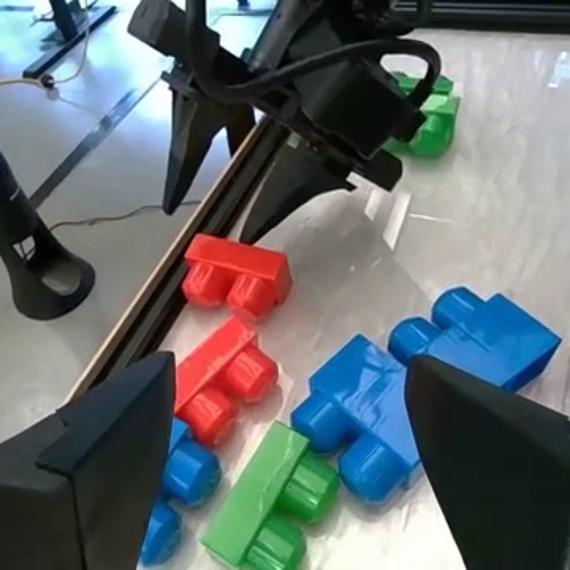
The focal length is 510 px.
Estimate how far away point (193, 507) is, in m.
0.254
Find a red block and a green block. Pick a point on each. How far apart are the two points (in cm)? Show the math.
Red block: pixel (241, 276), depth ~ 30.9 cm
Green block: pixel (282, 493), depth ~ 22.5 cm
Difference in the image plane ~ 9.9 cm
Depth difference = 30.9 - 22.5 = 8.4 cm
Total distance = sqrt(difference in the image plane**2 + depth difference**2) = sqrt(9.9**2 + 8.4**2) = 13.0 cm
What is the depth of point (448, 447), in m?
0.086
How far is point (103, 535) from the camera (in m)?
0.070
